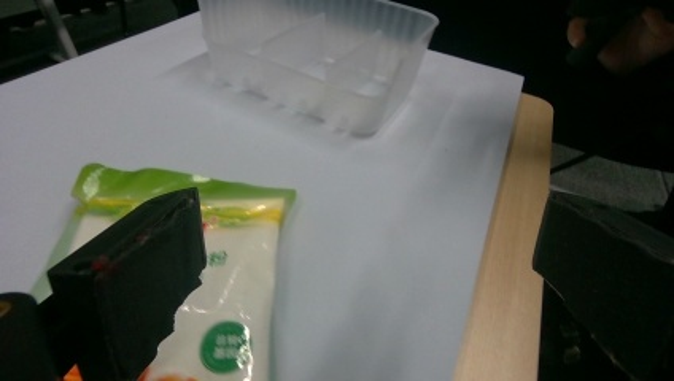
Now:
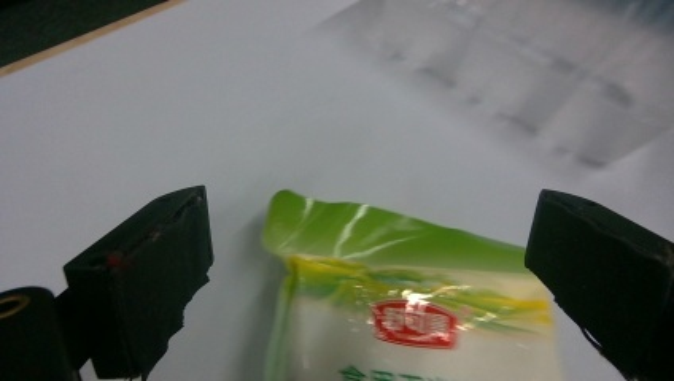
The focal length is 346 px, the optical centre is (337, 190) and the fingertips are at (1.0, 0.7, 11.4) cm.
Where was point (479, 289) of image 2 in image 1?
[228, 207]
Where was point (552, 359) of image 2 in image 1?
[268, 238]
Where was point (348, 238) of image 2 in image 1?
[142, 188]
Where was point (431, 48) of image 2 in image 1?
[243, 76]
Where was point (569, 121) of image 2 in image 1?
[343, 111]
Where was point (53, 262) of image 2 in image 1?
out of view
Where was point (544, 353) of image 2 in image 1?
[260, 235]
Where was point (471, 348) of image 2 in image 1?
[211, 237]
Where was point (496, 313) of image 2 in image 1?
[238, 218]
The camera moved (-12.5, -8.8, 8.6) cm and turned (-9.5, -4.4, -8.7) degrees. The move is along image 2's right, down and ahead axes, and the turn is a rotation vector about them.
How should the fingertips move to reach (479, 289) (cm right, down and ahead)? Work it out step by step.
Match in image 1: (228, 207)
Lens distortion: small
Without the rotation = (228, 207) rotated by (9.5, 4.4, 8.7) degrees = (259, 135)
Shift in x = 259 - 479 = -220 px
Pixels from centre = 259 - 337 = -78 px
Depth = (focal length * move right - pixels from centre * move ahead) / shift = (346 * (-12.5) - (-78) * 8.6) / (-220) = (-4325 - (-670.8)) / (-220) = -3654.2 / (-220) = 16.6 cm
Right of the camera = (x - centre x) * depth / focal length = (479 - 337) * 16.6 / 346 = 6.8 cm
Down from the camera = (y - centre y) * depth / focal length = (289 - 190) * 16.6 / 346 = 4.7 cm
Offset = (right, down, depth) - fingertips = (6.8, 4.7, 16.6) - (1.0, 0.7, 11.4) = (5.8, 4.0, 5.2) cm
If I closed now, would that point be between the fingertips? no
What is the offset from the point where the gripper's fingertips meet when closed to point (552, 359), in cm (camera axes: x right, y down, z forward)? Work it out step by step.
Match in image 1: (268, 238)
Lens distortion: small
Without the rotation = (268, 238) rotated by (9.5, 4.4, 8.7) degrees = (294, 172)
Shift in x = 294 - 552 = -258 px
Pixels from centre = 294 - 337 = -43 px
Depth = (focal length * move right - pixels from centre * move ahead) / shift = (346 * (-12.5) - (-43) * 8.6) / (-258) = (-4325 - (-369.8)) / (-258) = -3955.2 / (-258) = 15.3 cm
Right of the camera ≈ 9.6 cm
Down from the camera ≈ 7.6 cm
Offset = (right, down, depth) - fingertips = (9.6, 7.6, 15.3) - (1.0, 0.7, 11.4) = (8.6, 6.9, 3.9) cm
If I closed now, would that point be between the fingertips? no
